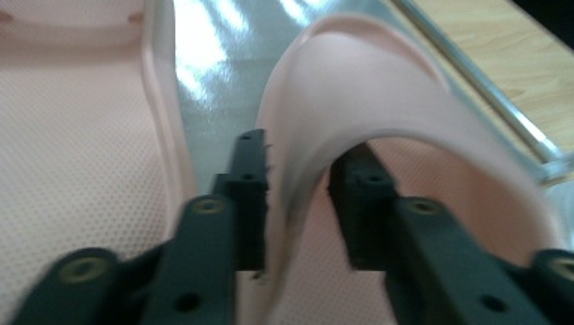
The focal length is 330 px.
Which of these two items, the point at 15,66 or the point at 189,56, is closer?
the point at 15,66

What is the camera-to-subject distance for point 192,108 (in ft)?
0.599

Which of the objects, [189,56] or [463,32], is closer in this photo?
[189,56]

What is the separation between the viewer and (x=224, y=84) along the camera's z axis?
20.0cm

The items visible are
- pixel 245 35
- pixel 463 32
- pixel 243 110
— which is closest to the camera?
pixel 243 110

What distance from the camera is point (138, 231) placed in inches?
4.09

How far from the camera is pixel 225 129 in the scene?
0.180 metres

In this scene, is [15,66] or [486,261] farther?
[15,66]

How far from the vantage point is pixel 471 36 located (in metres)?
0.343

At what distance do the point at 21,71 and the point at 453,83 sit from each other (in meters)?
0.286

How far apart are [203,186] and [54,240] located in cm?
6.9

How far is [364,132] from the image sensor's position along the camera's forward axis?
87 millimetres

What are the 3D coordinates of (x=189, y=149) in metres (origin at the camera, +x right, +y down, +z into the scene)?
(-0.050, -0.007, 0.167)

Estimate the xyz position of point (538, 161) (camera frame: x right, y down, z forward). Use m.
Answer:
(0.187, -0.001, 0.245)

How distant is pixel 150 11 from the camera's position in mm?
144

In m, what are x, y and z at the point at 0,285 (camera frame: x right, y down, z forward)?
(-0.078, 0.033, 0.085)

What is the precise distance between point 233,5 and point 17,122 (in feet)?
0.597

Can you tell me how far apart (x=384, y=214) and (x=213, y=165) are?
0.345ft

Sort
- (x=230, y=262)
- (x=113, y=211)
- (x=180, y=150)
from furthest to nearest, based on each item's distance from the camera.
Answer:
(x=180, y=150) → (x=113, y=211) → (x=230, y=262)

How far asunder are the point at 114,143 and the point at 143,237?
4.2 cm

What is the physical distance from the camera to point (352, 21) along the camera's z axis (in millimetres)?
172

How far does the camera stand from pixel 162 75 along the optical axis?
5.75 inches

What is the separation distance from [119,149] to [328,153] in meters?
0.082
